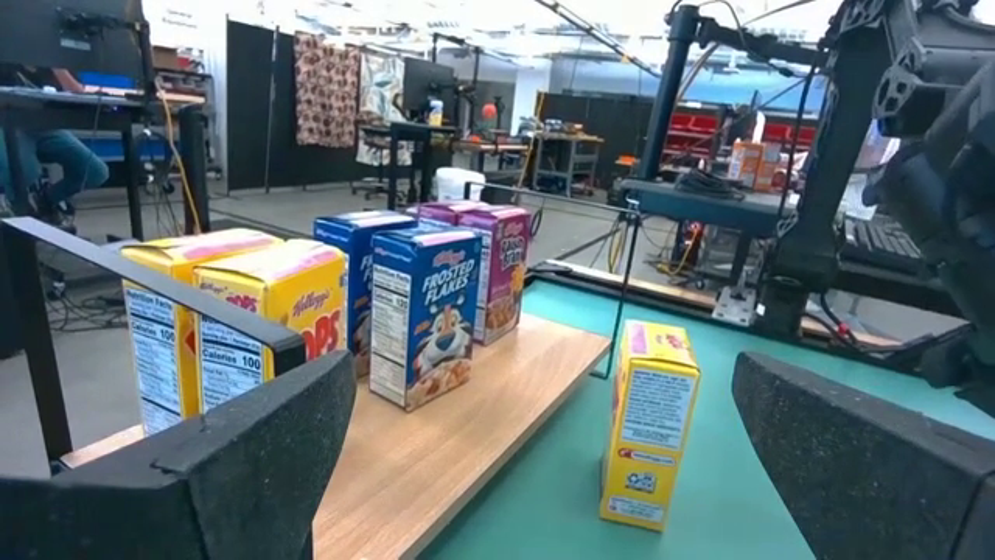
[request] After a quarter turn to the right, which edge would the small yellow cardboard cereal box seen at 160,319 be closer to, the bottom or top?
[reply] Top
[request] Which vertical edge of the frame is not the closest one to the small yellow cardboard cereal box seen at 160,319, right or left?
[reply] Right
